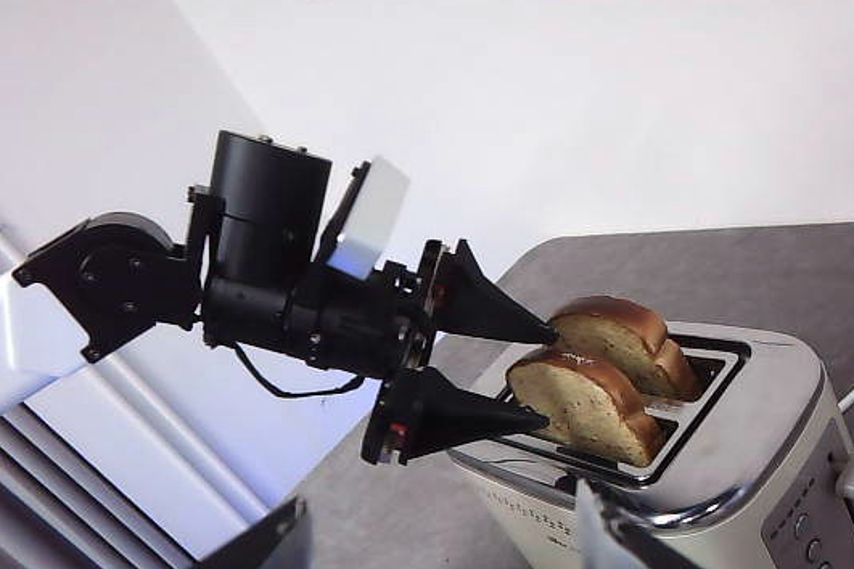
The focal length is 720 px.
Would a move to the left bring the gripper in line with the toaster?
Nope
How far laterally do the gripper fingers have to travel to be aligned with the bread @ [591, 402] in cm?
Right: 8.7 centimetres
distance from camera to the toaster in cm?
~36.9 centimetres
How far is the bread @ [591, 402] beyond where the jaws currently end, along the gripper axis in cm?
~28.8 centimetres
